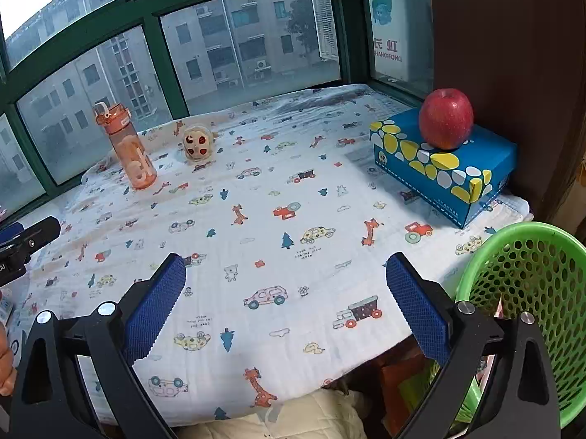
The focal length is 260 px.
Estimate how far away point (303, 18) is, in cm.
71.2
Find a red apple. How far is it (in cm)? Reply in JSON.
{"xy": [446, 118], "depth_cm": 27.6}
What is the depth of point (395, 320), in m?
0.229
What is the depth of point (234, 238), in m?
0.386
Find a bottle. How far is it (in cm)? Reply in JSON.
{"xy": [129, 151], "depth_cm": 51.3}
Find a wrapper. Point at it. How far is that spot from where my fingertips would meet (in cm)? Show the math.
Where the fingertips would meet: at (285, 255), depth ≈ 12.9 cm
Wrapper: at (198, 147), depth ≈ 57.7 cm
Ahead = object depth − fingertip depth = 57.7 − 12.9 = 44.8 cm
Right of the fingertips ≈ -20.4 cm
Down from the fingertips ≈ -12.6 cm
Distance = √(ahead² + right² + down²) = √(44.8² + (-20.4)² + (-12.6)²) = 50.8 cm
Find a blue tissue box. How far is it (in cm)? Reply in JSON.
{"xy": [446, 164], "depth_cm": 28.5}
